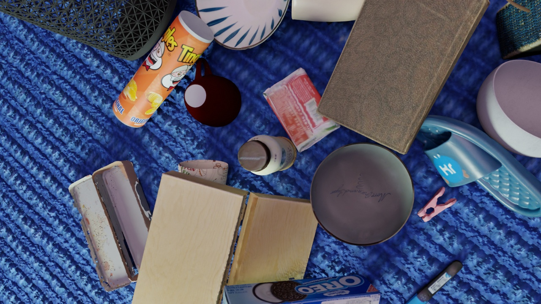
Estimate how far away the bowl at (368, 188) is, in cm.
58.5
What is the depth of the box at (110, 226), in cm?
71.2
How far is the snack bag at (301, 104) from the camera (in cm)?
61.6
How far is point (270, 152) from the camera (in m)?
0.54
